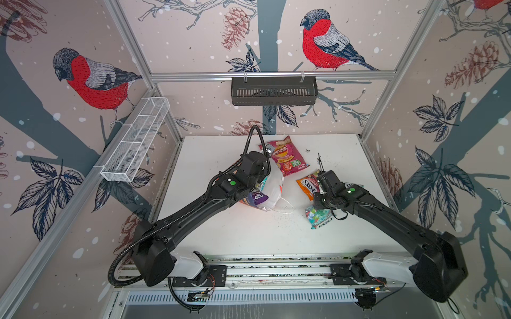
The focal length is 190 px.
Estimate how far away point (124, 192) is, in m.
0.80
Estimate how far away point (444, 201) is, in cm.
70.5
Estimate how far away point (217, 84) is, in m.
0.99
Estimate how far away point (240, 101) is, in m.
0.93
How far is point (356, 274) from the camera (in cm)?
66.7
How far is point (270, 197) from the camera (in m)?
0.88
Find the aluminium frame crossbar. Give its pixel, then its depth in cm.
(153, 77), 94.2 cm
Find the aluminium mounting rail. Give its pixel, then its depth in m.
(281, 268), 0.779 m
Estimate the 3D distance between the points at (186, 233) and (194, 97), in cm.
80.9
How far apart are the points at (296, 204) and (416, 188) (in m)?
0.52
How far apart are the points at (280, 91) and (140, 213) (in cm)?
93.0
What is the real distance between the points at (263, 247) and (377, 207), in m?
0.50
